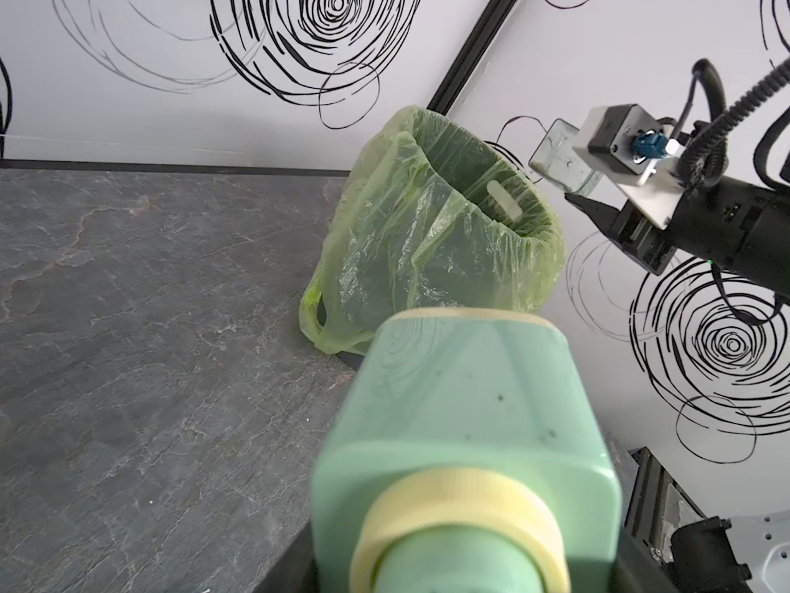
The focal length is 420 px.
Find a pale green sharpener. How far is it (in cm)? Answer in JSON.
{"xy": [467, 392], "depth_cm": 8.1}
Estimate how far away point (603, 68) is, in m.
0.706
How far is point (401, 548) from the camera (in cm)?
6.2
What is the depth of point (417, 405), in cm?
7.7
